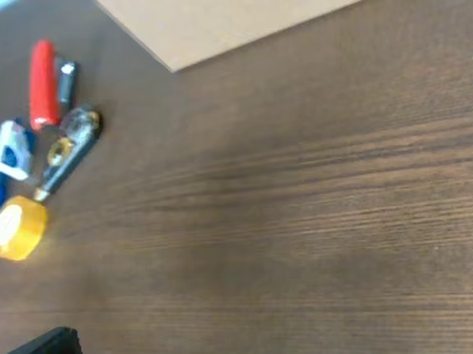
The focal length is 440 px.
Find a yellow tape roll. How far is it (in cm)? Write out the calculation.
Pixel: (16, 232)
Opposite edges: (3, 257), (31, 200)
Span in pixels = sqrt((31 - 3)**2 + (257 - 200)**2) = 64 px
Real span ~ 5.4 cm
Depth = focal length * real span / span in pixels = 440 * 5.4 / 64 = 37.1 cm
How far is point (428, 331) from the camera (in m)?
0.20
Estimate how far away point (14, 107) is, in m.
0.52
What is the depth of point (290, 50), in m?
0.33
